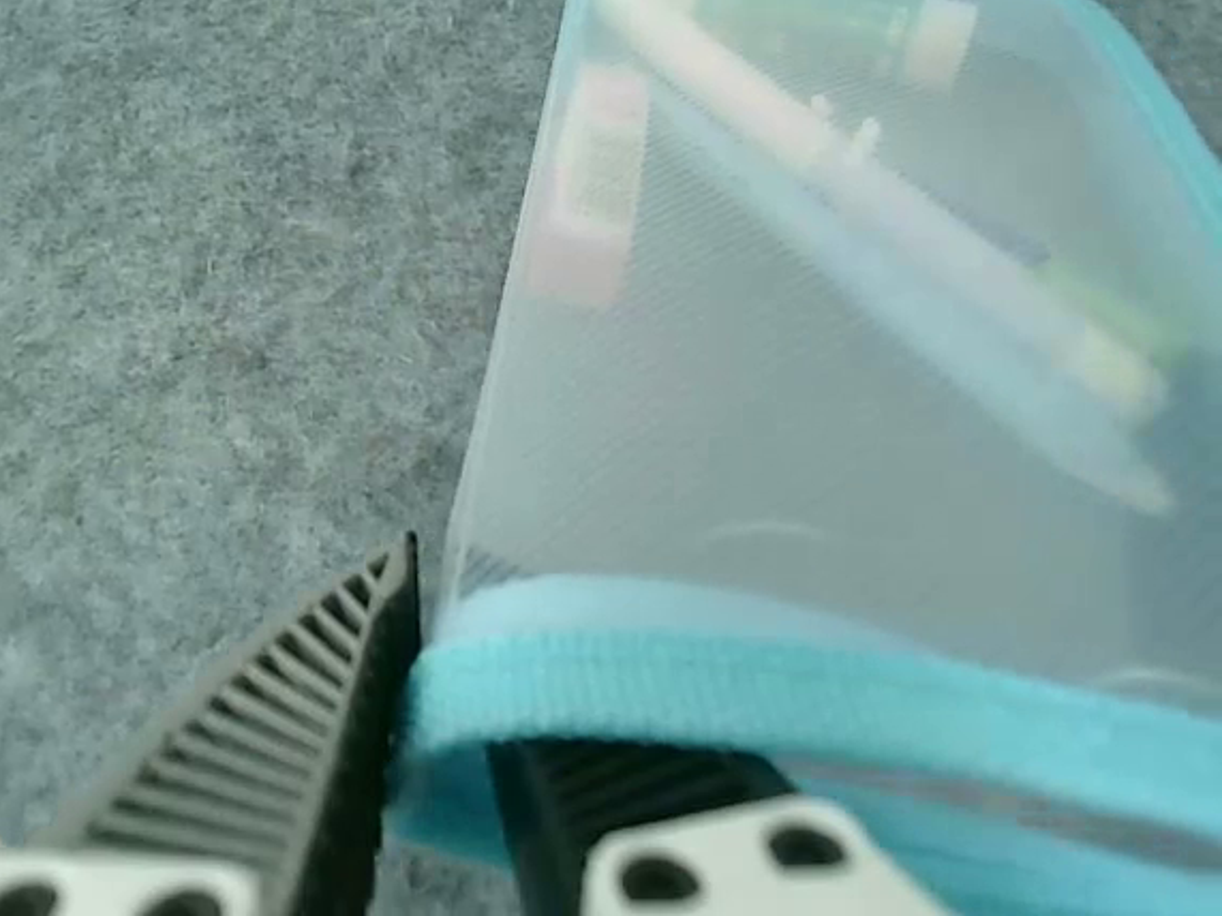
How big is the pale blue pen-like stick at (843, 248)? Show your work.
Physical size: about 11.8 cm
Edges: (653, 99), (1171, 506)
Size in pixels = sqrt((1171 - 653)^2 + (506 - 99)^2) = 659 px
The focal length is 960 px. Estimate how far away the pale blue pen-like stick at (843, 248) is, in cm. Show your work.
Distance = focal length * physical size / size in pixels = 960 * 11.8 / 659 = 17.2 cm
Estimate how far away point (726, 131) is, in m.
0.193
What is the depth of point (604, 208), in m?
0.183
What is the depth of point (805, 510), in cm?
15.9
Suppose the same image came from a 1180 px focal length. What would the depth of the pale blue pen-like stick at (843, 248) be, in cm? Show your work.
Distance = focal length * physical size / size in pixels = 1180 * 11.8 / 659 = 21.1 cm
